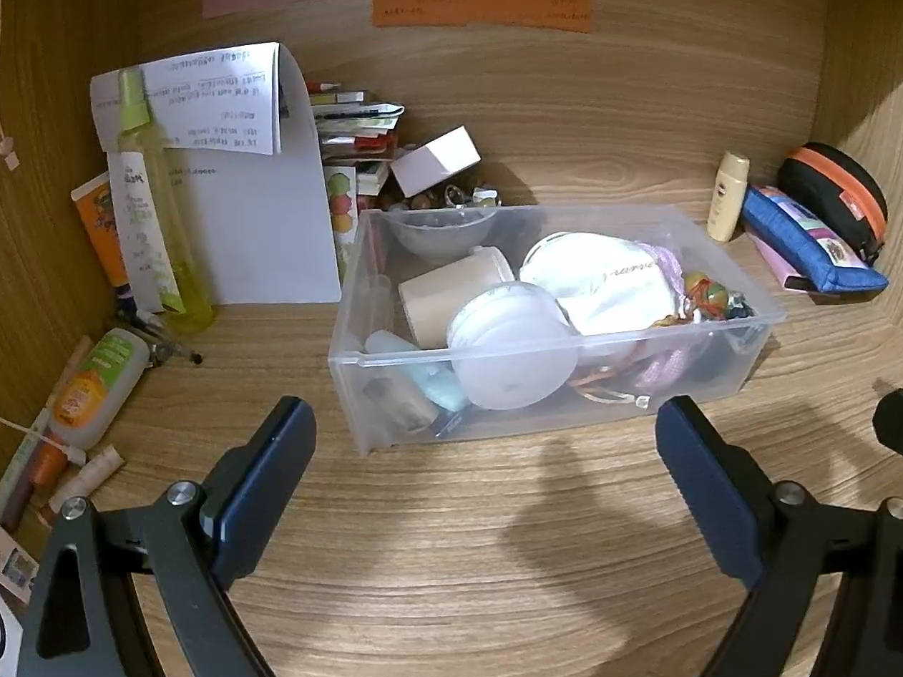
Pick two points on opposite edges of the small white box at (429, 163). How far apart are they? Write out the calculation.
Real size ≈ 7.2 cm
Opposite edges: (396, 181), (473, 142)
Apparent size = √((473 − 396)² + (181 − 142)²) = 86 px
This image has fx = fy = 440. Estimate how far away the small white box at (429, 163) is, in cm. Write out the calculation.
Depth = focal length × real size / apparent size = 440 × 7.2 / 86 = 36.8 cm
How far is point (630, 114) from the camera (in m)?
0.420
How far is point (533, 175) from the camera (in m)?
0.448
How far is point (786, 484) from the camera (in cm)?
6.6
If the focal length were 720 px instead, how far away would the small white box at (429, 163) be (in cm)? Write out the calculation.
Depth = focal length × real size / apparent size = 720 × 7.2 / 86 = 60.3 cm
